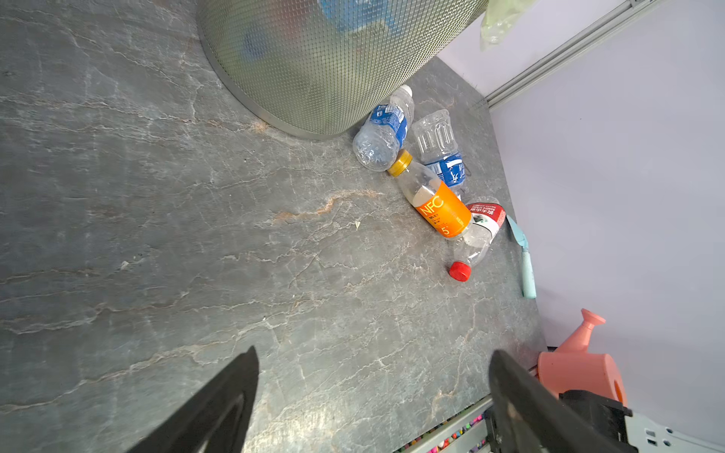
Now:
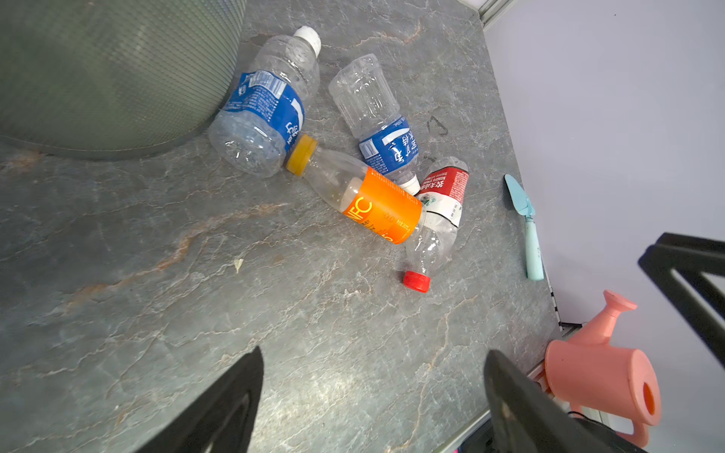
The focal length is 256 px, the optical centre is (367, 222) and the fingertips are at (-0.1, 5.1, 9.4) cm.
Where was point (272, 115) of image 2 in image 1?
[396, 131]
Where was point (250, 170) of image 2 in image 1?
[368, 165]
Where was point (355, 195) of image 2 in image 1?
[433, 194]
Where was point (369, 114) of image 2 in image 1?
[440, 145]
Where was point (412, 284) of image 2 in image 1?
[458, 271]
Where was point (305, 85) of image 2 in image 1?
[409, 119]
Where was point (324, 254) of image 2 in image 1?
[402, 234]
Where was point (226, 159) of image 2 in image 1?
[355, 154]
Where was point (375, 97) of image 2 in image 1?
[446, 136]
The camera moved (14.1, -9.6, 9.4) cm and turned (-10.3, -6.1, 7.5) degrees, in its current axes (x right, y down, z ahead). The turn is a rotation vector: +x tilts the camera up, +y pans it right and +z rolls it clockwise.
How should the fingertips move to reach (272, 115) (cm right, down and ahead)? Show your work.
Same point in image 1: (396, 131)
Lens distortion: small
Corrected for the turn = (396, 131) rotated by (10.3, 6.1, -7.5) degrees = (411, 68)
Shift in x = 411 - 272 = 139 px
Pixels from centre = 411 - 367 = 44 px
Depth = (focal length × move right - pixels from centre × move ahead) / shift = (256 × 14.1 - 44 × 9.4) / 139 = (3609.6 - 413.6) / 139 = 3196 / 139 = 23.0 cm
Right of the camera ≈ -8.6 cm
Down from the camera ≈ -9.0 cm
From the fingertips = (right, down, depth) - fingertips = (-8.6, -9.0, 23.0) - (-0.1, 5.1, 9.4) = (-8.5, -14.1, 13.6) cm
Between the fingers? no
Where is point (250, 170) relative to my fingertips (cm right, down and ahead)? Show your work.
Same point in image 1: (368, 165)
Lens distortion: small
Corrected for the turn = (368, 165) rotated by (10.3, 6.1, -7.5) degrees = (385, 112)
Shift in x = 385 - 250 = 135 px
Pixels from centre = 385 - 367 = 18 px
Depth = (focal length × move right - pixels from centre × move ahead) / shift = (256 × 14.1 - 18 × 9.4) / 135 = (3609.6 - 169.2) / 135 = 3440.4 / 135 = 25.5 cm
Right of the camera ≈ -11.6 cm
Down from the camera ≈ -4.9 cm
From the fingertips = (right, down, depth) - fingertips = (-11.6, -4.9, 25.5) - (-0.1, 5.1, 9.4) = (-11.5, -10.0, 16.1) cm
Between the fingers? no
